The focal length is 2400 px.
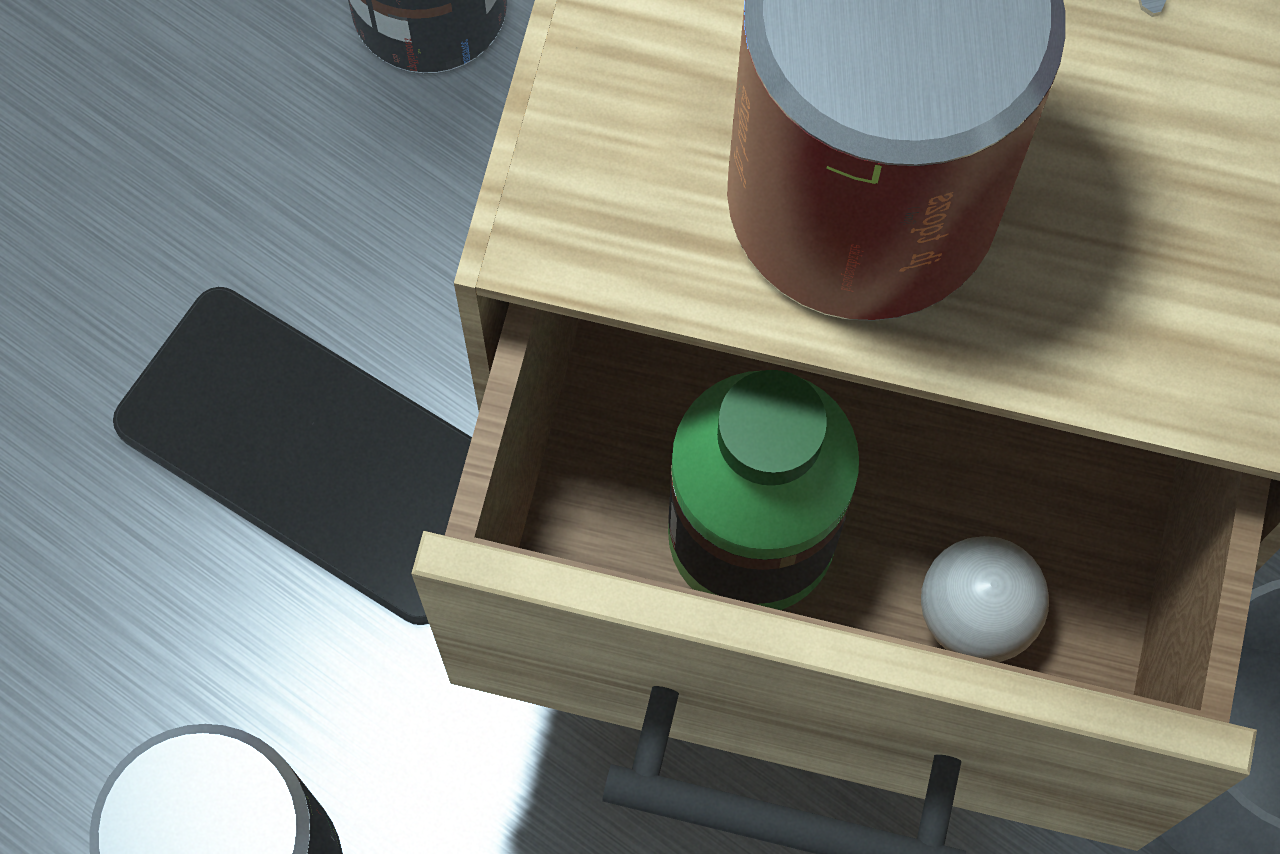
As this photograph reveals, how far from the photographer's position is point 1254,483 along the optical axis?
66.7 cm

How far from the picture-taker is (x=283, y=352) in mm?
964

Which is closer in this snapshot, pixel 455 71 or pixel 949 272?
pixel 949 272

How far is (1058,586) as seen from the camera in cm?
77.6

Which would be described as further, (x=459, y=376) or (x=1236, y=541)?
(x=459, y=376)

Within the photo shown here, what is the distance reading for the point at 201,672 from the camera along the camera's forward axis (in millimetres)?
932

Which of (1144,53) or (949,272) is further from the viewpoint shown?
(1144,53)

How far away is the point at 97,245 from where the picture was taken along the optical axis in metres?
0.986

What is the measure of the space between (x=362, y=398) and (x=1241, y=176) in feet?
1.353

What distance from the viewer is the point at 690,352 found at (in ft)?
2.625

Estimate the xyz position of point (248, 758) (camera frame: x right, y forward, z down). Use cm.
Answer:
(-13.2, 81.2, 11.2)

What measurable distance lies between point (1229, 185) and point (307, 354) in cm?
42.8

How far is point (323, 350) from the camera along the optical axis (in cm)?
96.4

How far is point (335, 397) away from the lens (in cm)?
95.8

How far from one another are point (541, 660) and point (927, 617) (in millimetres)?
130

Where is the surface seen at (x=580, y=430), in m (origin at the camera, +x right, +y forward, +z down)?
(-0.020, 0.792, 0.001)

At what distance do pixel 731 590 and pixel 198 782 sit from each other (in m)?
0.200
